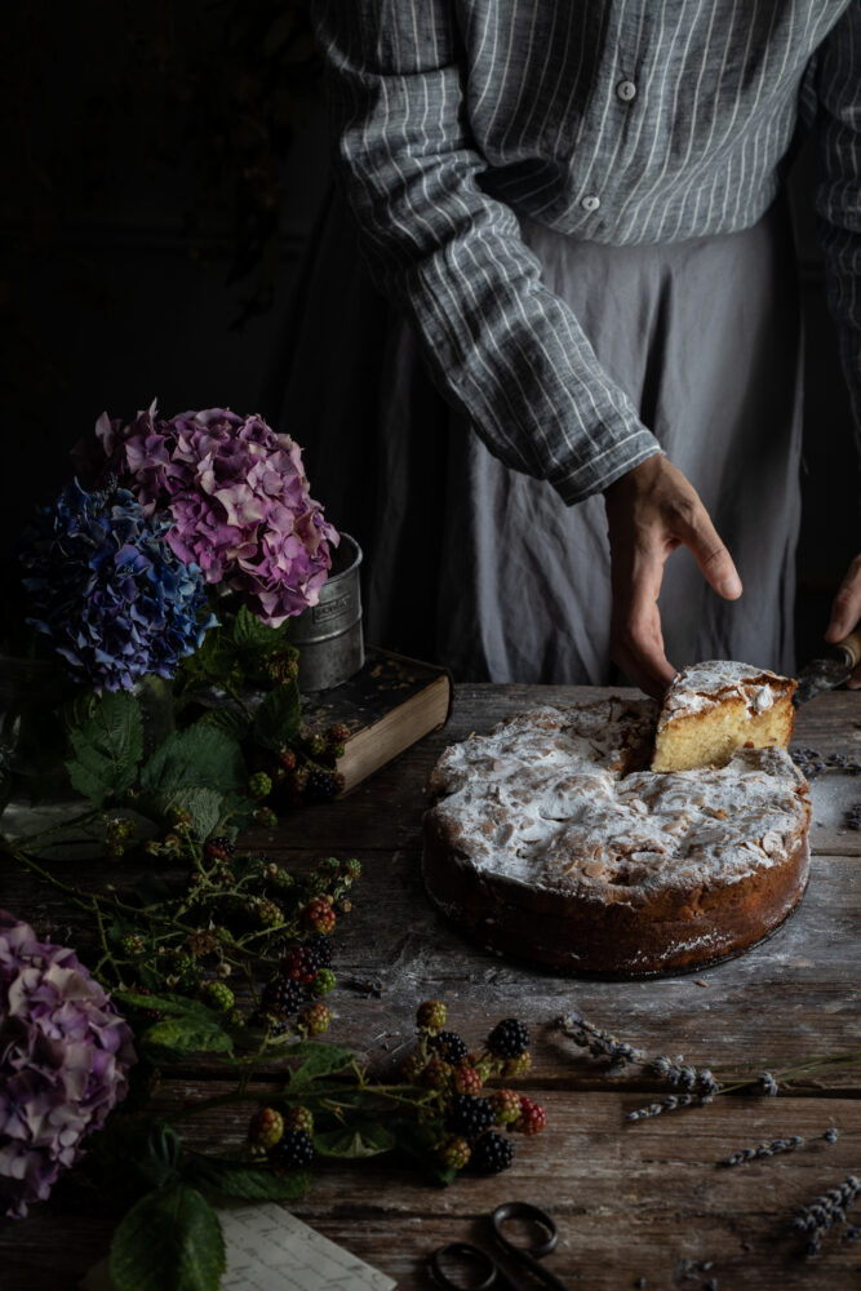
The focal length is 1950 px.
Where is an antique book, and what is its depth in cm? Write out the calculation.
Location: (381, 710)
Edges: (310, 730), (447, 671)
Apparent size = √((447 - 310)² + (730 - 671)²) = 149 px
True size ≈ 10.6 cm
Distance = focal length · true size / apparent size = 1950 · 10.6 / 149 = 138.7 cm
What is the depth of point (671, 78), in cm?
145.1
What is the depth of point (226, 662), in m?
1.267
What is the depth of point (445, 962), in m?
1.157
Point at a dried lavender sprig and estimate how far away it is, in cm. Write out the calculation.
Location: (599, 1041)
Edges: (557, 1019), (643, 1061)
Apparent size = √((643 - 557)² + (1061 - 1019)²) = 96 px
True size ≈ 5.3 cm
Distance = focal length · true size / apparent size = 1950 · 5.3 / 96 = 107.7 cm
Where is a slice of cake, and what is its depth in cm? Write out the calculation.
Location: (722, 714)
Edges: (655, 739), (795, 688)
Apparent size = √((795 - 655)² + (739 - 688)²) = 149 px
True size ≈ 9.8 cm
Distance = focal length · true size / apparent size = 1950 · 9.8 / 149 = 128.3 cm
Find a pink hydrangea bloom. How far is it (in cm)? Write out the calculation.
Location: (229, 502)
Edges: (102, 415), (322, 585)
Apparent size = √((322 - 102)² + (585 - 415)²) = 278 px
True size ≈ 17.1 cm
Distance = focal length · true size / apparent size = 1950 · 17.1 / 278 = 119.9 cm
